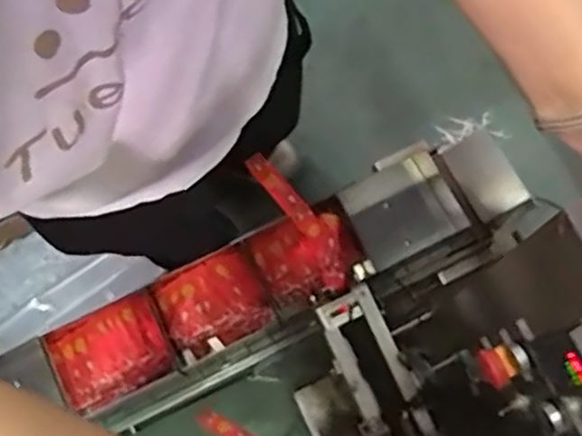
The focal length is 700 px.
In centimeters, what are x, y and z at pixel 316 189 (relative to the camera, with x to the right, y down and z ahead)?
(5.1, -5.7, 140.1)

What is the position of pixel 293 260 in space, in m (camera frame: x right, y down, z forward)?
(0.004, 0.061, 1.009)

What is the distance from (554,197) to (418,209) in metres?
0.409

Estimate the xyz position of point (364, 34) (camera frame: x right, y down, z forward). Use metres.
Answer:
(0.153, -0.383, 1.460)

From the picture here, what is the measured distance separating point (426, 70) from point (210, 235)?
592mm

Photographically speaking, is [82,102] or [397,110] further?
[397,110]

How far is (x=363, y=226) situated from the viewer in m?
1.085

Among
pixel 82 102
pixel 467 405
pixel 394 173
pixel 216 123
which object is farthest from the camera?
pixel 394 173

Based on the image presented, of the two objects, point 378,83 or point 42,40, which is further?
point 378,83

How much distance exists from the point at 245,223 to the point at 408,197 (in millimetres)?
290

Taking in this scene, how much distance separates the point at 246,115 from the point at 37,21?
12.24 inches

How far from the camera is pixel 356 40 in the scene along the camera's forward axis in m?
1.460

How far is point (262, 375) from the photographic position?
1283 mm

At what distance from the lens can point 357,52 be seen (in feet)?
4.784

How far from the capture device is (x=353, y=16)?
1.461 meters

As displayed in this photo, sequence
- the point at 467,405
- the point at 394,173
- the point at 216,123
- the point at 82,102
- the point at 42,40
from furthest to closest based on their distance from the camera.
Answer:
the point at 394,173 → the point at 467,405 → the point at 216,123 → the point at 82,102 → the point at 42,40

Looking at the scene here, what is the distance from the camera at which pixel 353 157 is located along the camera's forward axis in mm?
1428

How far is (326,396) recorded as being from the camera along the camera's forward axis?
114.8cm

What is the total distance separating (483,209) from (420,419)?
33.2 centimetres

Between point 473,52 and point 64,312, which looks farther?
point 473,52

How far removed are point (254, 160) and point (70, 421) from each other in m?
0.616

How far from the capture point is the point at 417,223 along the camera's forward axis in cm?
107.5

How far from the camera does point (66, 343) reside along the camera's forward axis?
1011 mm
